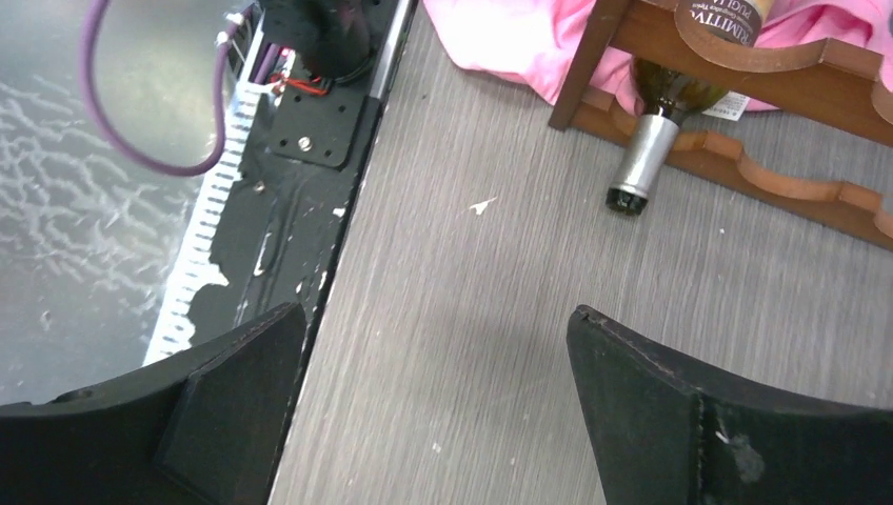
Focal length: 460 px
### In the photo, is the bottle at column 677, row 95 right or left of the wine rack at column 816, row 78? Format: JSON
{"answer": "left"}

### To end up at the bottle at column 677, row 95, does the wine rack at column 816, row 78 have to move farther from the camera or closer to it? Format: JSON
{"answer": "farther"}

